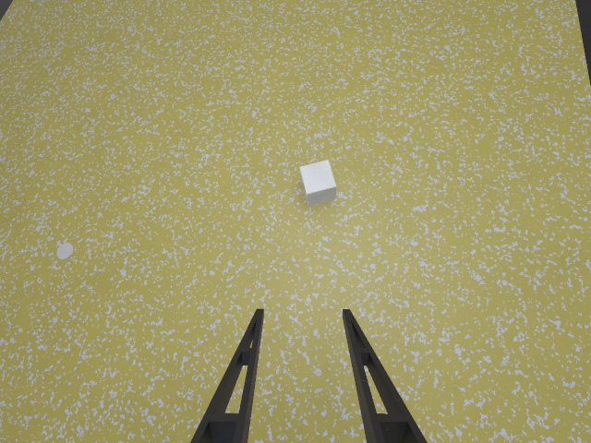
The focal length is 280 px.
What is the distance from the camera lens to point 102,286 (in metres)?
0.36

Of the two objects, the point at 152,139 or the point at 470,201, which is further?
the point at 152,139

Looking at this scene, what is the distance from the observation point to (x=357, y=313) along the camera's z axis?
1.041 feet

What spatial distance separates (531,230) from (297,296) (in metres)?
0.29

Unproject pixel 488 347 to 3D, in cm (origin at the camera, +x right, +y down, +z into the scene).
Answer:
(20.5, 13.4, 29.5)

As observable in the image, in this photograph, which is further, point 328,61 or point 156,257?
point 328,61

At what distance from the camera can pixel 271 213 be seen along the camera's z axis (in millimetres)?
364

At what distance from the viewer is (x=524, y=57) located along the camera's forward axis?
0.40 meters

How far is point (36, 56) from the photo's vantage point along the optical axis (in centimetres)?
49.9

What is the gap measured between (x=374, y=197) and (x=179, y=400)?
331 mm

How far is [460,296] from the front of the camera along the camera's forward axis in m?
0.31

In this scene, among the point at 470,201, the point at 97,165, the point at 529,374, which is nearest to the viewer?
the point at 529,374

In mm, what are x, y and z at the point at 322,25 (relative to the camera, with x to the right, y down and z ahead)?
(45, -322, 454)

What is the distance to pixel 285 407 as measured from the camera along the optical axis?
0.972ft

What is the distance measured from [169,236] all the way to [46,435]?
0.833ft

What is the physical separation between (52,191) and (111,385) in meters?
0.29

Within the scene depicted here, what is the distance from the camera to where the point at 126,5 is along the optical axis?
0.52 meters

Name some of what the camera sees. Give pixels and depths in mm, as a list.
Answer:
- block (318, 183): 326 mm
- coin (65, 250): 376 mm
